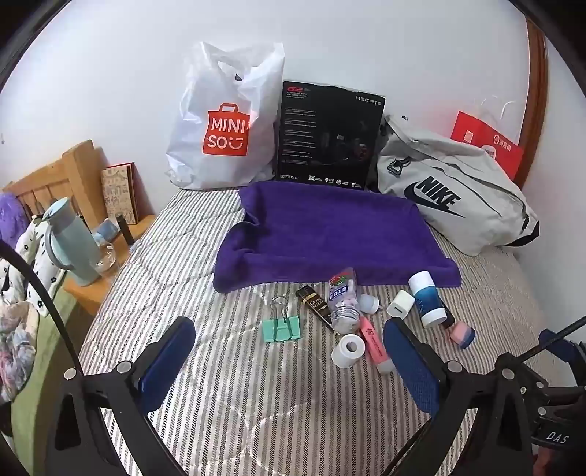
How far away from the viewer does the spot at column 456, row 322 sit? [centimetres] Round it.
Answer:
Close to 25 cm.
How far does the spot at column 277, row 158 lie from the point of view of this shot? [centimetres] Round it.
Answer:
The depth is 47 cm.
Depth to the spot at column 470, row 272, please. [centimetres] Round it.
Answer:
The camera is 34 cm from the spot at column 470, row 272.
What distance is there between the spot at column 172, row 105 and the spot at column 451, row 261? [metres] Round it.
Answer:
Roughly 0.74 m.
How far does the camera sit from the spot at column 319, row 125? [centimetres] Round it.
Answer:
Approximately 41 cm.
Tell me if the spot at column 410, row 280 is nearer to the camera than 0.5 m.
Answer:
yes
